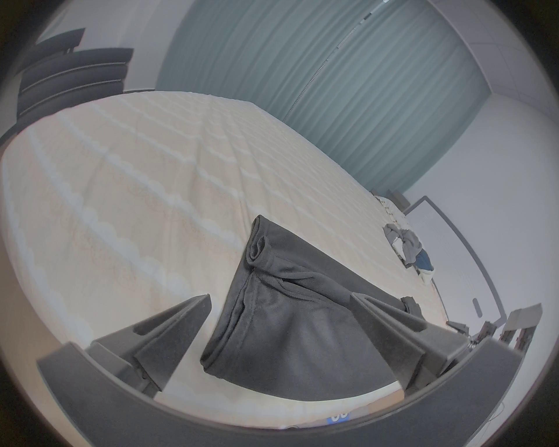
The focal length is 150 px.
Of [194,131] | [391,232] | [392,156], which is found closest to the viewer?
[194,131]

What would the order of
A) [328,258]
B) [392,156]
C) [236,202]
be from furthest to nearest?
[392,156] → [328,258] → [236,202]

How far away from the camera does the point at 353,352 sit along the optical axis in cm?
15.0

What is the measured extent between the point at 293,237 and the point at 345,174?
104.8cm

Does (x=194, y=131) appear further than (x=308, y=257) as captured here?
Yes

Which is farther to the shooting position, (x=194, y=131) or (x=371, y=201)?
(x=371, y=201)

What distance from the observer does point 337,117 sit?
1.232 m

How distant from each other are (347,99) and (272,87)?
722 millimetres

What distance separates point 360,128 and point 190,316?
1.787 meters

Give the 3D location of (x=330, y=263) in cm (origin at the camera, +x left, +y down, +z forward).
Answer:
(-8.4, 6.4, 23.6)

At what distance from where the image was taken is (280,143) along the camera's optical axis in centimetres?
56.2

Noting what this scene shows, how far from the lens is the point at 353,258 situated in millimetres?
311

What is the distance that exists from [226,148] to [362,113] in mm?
1565

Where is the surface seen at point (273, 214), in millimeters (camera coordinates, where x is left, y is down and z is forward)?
(8, -16, 244)

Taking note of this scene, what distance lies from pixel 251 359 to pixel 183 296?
2.97 inches

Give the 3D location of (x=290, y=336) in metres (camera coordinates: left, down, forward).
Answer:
(-0.012, 0.109, 0.125)

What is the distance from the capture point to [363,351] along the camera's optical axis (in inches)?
6.22

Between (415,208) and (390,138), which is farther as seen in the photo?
(415,208)

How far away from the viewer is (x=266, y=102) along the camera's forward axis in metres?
1.226

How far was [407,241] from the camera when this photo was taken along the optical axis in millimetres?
571

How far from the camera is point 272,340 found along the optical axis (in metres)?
0.114

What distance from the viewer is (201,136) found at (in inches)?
10.52

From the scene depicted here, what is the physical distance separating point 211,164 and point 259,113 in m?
0.867
